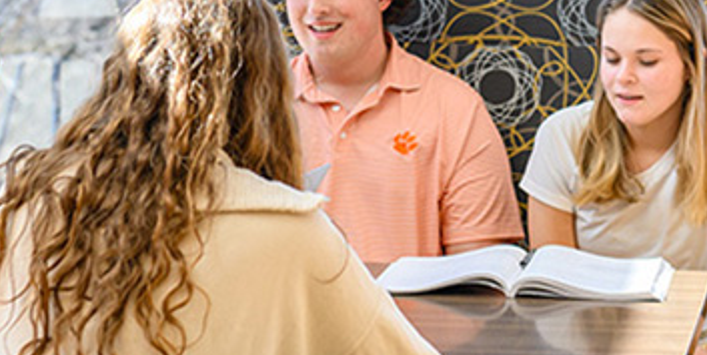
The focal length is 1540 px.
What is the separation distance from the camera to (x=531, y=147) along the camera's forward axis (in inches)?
108

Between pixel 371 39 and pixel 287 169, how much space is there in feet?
3.98

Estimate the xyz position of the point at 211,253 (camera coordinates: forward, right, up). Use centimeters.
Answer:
(137, -12, -7)

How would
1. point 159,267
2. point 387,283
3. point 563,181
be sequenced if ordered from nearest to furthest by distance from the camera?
1. point 159,267
2. point 387,283
3. point 563,181

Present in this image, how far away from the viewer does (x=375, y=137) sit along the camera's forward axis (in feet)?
8.79

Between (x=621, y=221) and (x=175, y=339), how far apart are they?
1221mm

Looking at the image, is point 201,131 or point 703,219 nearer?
point 201,131

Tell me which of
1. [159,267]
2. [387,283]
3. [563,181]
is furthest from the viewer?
[563,181]

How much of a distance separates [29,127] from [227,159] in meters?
2.31

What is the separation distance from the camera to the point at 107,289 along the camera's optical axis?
1357 millimetres

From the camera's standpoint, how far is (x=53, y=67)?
359cm

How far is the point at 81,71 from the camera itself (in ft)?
11.8

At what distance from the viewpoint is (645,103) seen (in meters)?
2.33

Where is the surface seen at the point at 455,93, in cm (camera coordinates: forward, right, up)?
(268, 18, 15)

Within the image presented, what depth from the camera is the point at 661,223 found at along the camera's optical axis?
2.41m

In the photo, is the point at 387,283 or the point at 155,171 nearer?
the point at 155,171

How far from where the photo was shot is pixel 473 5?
9.08ft

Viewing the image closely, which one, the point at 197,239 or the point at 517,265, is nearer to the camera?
the point at 197,239

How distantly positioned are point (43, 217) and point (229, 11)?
0.83 ft

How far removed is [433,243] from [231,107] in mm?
1244

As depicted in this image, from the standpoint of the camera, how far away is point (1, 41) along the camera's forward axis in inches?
141

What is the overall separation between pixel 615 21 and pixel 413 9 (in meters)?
0.52

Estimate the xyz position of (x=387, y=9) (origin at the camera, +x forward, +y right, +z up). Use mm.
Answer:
(2702, 60, 296)
